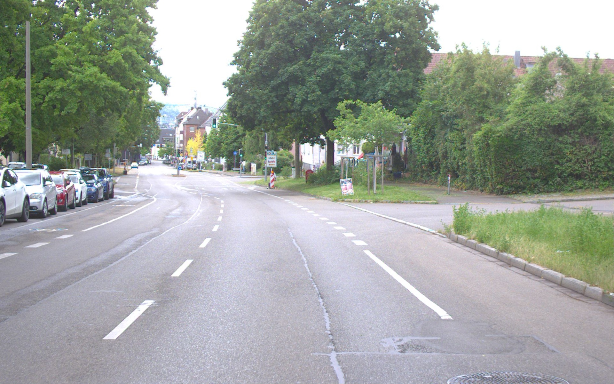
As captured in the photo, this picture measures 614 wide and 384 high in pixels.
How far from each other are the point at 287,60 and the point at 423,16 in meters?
9.20

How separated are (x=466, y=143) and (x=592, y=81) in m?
10.2

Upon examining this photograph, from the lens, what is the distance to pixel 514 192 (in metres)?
48.4

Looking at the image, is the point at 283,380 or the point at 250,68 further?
the point at 250,68

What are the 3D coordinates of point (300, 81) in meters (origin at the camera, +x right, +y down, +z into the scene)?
(-0.29, -6.77, 70.00)

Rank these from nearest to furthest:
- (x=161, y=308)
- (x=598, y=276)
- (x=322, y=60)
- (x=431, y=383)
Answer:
(x=431, y=383), (x=161, y=308), (x=598, y=276), (x=322, y=60)

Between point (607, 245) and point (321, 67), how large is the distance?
54.7 m

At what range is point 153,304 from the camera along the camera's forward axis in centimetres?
1258

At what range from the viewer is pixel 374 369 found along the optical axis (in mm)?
8463

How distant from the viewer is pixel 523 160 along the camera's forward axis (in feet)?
157

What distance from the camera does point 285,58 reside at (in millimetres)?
70431

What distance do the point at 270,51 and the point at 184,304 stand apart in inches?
2353

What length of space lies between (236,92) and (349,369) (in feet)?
213

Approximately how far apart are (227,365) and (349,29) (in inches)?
2509

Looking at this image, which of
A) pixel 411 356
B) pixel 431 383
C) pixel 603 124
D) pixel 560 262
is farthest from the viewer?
pixel 603 124

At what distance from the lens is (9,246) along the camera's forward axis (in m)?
21.6

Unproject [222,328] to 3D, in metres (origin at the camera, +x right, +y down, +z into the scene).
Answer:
(-0.81, 1.38, 10.82)

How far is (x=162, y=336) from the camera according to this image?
33.3ft

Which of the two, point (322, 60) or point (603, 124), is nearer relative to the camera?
point (603, 124)

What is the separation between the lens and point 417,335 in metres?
10.4

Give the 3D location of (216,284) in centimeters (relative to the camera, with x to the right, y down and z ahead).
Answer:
(-119, 131, 1487)

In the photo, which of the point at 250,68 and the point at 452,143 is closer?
the point at 452,143

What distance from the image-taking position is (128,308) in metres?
12.3
